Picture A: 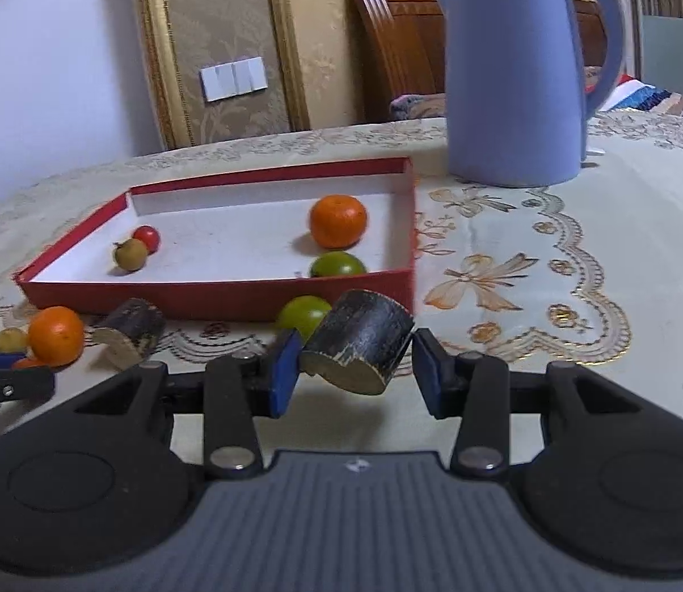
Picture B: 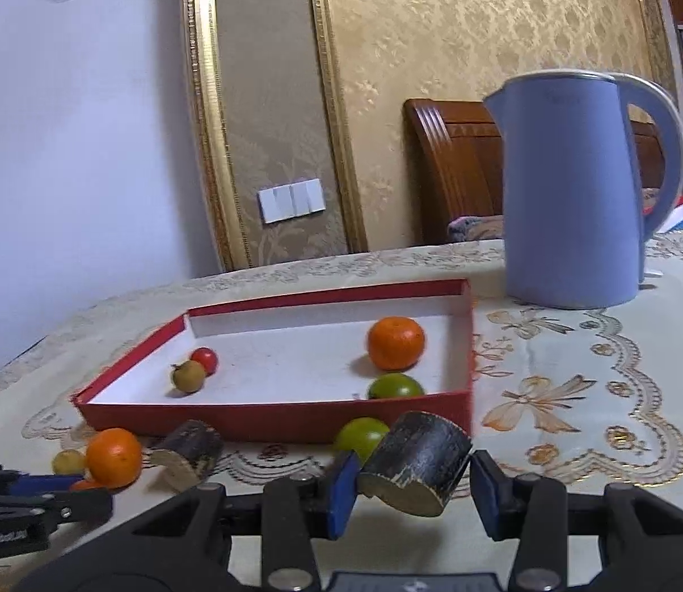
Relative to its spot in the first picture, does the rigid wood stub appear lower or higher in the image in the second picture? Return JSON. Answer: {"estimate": "lower"}
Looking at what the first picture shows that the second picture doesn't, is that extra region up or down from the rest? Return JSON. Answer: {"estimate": "down"}
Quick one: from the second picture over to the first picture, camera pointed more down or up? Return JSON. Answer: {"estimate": "down"}
